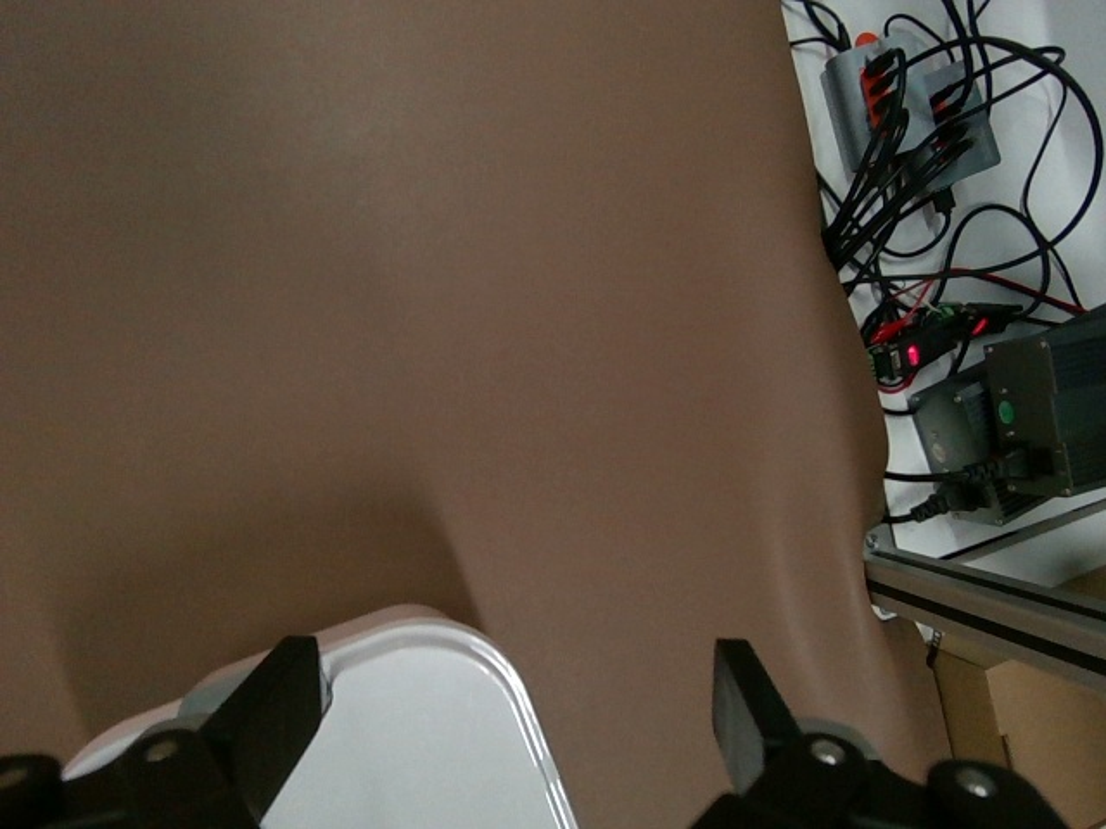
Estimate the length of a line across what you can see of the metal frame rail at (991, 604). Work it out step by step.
Actual size: about 5.2 cm
Edges: (977, 648), (1001, 575)
Apparent size = sqrt((1001 - 977)^2 + (648 - 575)^2) = 77 px
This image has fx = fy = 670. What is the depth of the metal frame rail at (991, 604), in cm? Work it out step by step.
Distance from the camera = focal length * actual size / apparent size = 670 * 5.2 / 77 = 45.2 cm
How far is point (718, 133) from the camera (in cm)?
53.2
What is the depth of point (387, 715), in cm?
32.0
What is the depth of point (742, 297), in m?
0.536
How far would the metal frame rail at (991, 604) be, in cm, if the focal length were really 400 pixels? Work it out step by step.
Distance from the camera = focal length * actual size / apparent size = 400 * 5.2 / 77 = 27.0 cm
